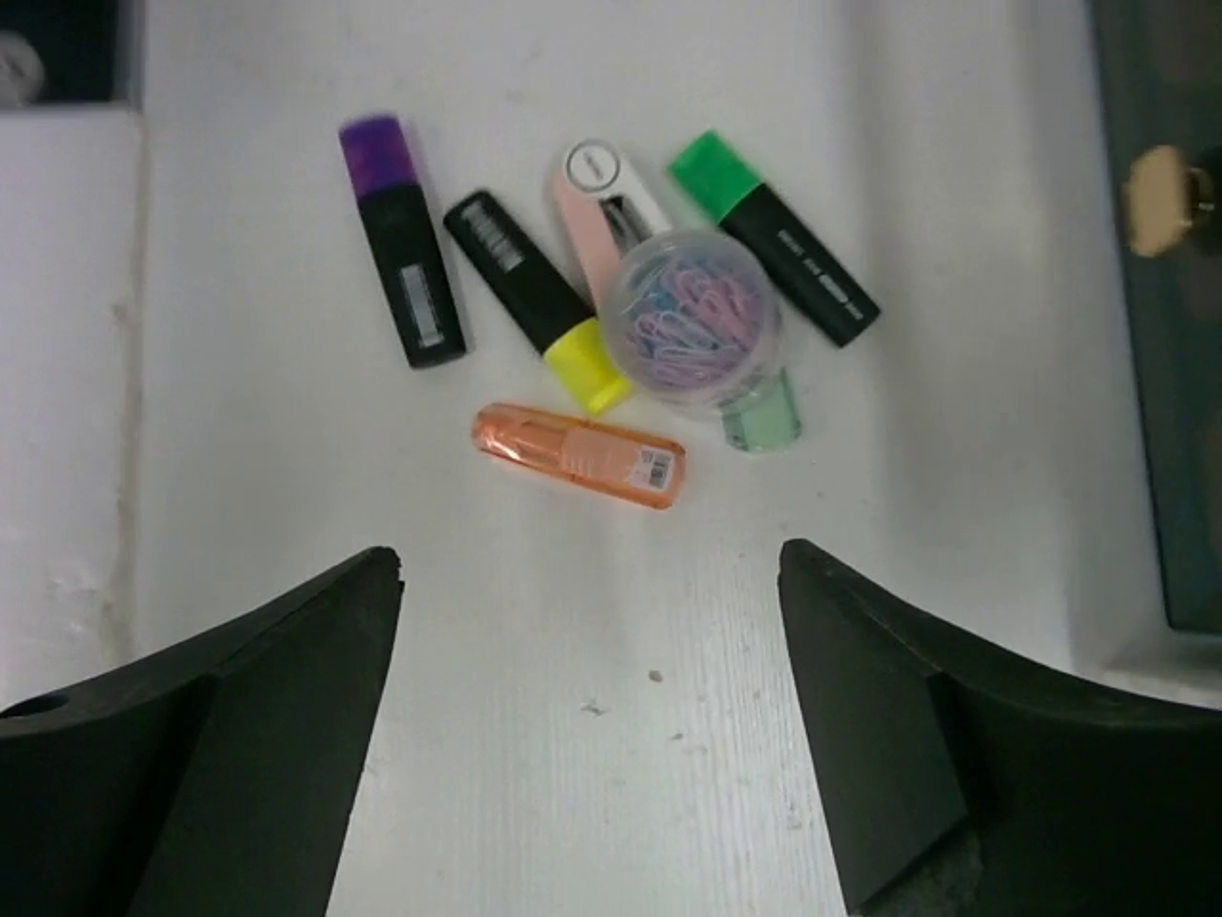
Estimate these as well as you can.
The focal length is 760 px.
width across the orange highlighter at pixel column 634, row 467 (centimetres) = 2.5
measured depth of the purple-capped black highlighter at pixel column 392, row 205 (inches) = 11.8
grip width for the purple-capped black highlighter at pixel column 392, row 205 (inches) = 1.0
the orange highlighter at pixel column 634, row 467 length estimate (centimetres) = 8.3
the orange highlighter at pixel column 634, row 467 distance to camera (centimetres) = 29.1
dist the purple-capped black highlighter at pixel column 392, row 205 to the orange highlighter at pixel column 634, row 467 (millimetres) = 142
